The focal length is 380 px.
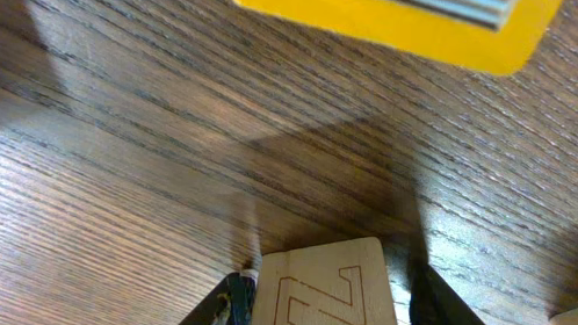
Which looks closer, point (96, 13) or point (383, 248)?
point (96, 13)

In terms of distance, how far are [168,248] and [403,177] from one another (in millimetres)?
59

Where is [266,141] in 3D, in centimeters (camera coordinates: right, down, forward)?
(-0.4, -0.4, 7.7)

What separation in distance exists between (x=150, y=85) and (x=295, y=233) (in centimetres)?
4.5

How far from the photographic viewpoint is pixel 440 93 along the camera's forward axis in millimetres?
69

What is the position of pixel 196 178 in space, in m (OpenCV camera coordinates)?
(-0.020, 0.003, 0.083)

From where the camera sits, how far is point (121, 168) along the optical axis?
8.4 cm

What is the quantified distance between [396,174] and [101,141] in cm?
6.2

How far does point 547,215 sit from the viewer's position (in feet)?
0.267

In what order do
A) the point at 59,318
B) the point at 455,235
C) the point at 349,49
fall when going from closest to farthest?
the point at 349,49, the point at 455,235, the point at 59,318

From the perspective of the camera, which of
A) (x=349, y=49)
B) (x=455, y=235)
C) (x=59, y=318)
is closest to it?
(x=349, y=49)

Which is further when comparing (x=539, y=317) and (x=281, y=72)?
(x=539, y=317)

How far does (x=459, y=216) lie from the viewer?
8.3cm

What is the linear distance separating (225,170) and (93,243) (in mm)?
42

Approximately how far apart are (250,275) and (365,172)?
4.2cm

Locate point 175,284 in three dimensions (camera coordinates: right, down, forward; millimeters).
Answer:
(-30, 32, 102)

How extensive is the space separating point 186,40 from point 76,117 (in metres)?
0.029

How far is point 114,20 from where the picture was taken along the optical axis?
0.067 metres

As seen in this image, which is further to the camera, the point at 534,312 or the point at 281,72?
the point at 534,312

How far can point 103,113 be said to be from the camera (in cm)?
7.7

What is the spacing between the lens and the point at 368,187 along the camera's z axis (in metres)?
0.081

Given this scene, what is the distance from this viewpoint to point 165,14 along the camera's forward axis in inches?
2.60

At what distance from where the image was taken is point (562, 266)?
89 mm
